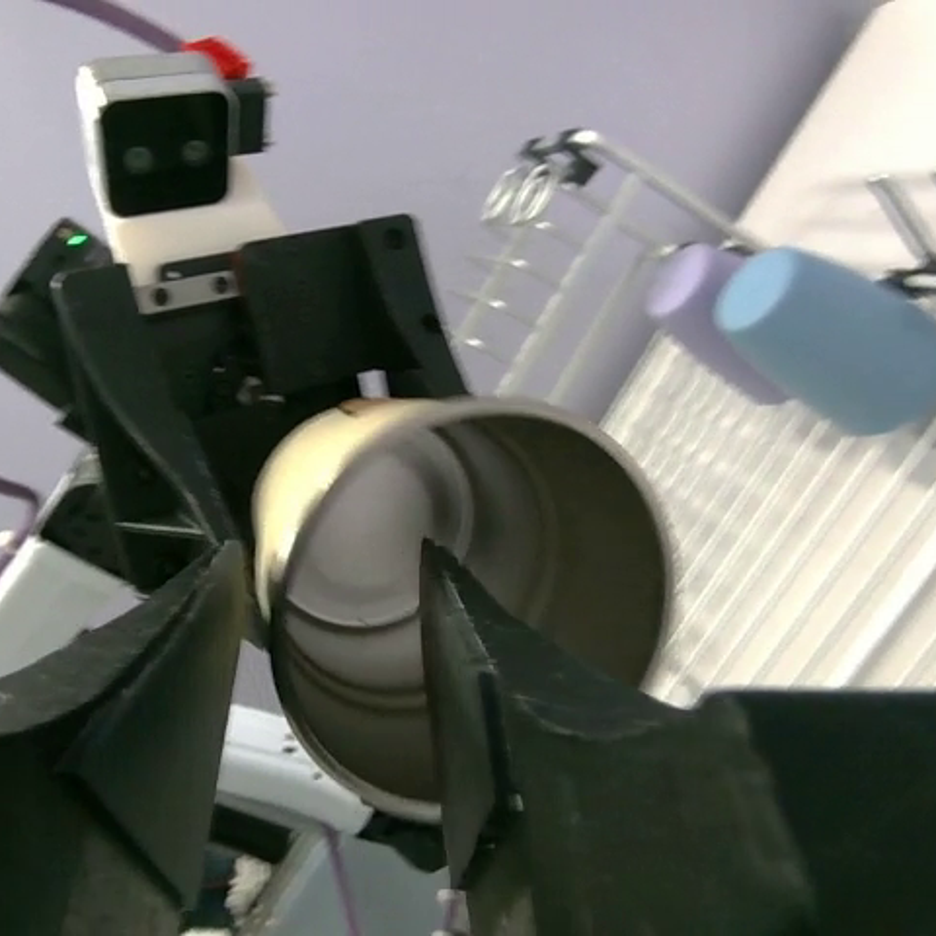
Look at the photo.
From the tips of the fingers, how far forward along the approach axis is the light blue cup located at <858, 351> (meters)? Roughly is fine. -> 0.22 metres
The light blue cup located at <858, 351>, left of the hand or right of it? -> Right
